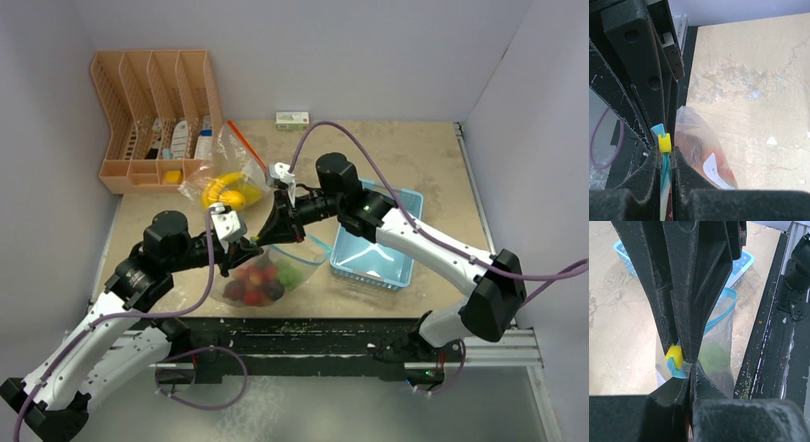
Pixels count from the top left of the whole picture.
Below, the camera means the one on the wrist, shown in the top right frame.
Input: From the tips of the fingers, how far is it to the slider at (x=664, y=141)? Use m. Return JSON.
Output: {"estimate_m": 0.007}
